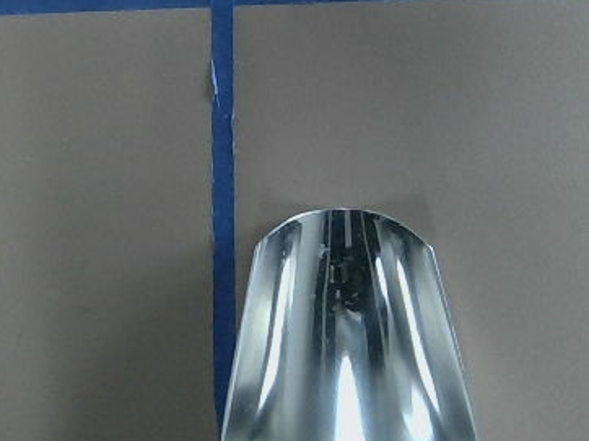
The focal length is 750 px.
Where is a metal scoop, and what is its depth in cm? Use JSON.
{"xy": [349, 422], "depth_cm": 29.5}
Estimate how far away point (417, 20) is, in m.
0.321
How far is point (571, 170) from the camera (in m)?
0.310
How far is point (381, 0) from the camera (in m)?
0.324
